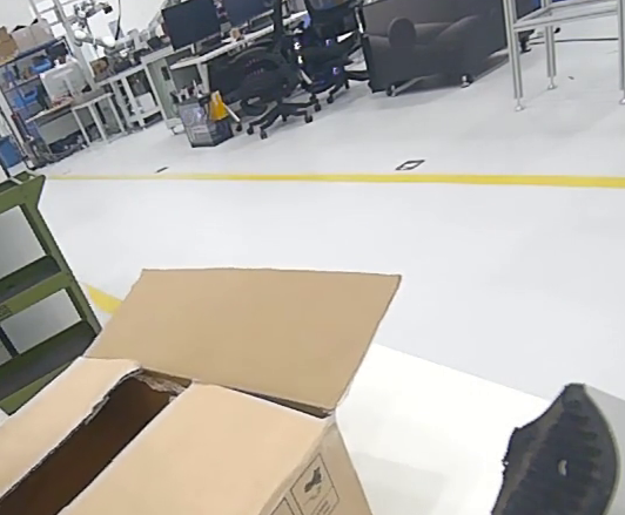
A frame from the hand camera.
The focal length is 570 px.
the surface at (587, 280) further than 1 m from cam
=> Yep.
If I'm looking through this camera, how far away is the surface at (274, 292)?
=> About 0.482 m.
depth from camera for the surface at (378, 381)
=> About 0.625 m.
